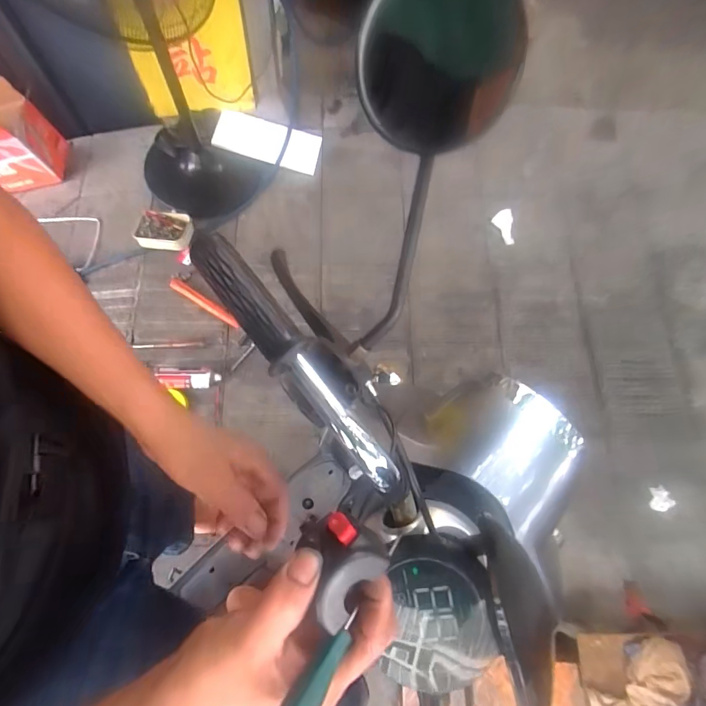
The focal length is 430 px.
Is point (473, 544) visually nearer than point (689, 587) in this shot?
Yes

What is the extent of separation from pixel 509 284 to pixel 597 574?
0.937 m

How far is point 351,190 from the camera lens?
1.515m

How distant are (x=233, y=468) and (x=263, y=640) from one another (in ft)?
0.460

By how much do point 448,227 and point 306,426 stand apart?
31.38 inches

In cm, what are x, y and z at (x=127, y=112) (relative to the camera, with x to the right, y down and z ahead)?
(-80.2, -85.5, 153.5)

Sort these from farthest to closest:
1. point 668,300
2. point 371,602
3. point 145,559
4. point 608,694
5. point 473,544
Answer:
1. point 668,300
2. point 608,694
3. point 145,559
4. point 473,544
5. point 371,602

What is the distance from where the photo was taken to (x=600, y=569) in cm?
127.2

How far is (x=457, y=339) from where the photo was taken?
1.425 meters

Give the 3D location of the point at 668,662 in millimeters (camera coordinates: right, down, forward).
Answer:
(723, 708, 990)

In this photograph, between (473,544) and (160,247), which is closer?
(473,544)

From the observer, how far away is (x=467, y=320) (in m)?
1.414

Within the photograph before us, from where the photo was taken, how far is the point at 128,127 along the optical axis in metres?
1.564

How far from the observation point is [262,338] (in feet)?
4.415

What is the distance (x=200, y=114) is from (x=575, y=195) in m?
1.333

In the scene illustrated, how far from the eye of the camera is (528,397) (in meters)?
0.465

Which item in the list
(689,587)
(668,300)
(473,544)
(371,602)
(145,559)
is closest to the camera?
(371,602)

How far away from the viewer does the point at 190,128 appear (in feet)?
4.867

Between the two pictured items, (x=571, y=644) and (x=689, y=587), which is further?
(x=689, y=587)

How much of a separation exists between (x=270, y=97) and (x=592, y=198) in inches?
46.01

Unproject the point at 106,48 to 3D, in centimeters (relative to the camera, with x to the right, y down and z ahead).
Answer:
(-76.6, -94.8, 134.4)

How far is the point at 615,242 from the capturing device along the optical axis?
149.9 cm

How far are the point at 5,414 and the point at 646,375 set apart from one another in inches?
61.27
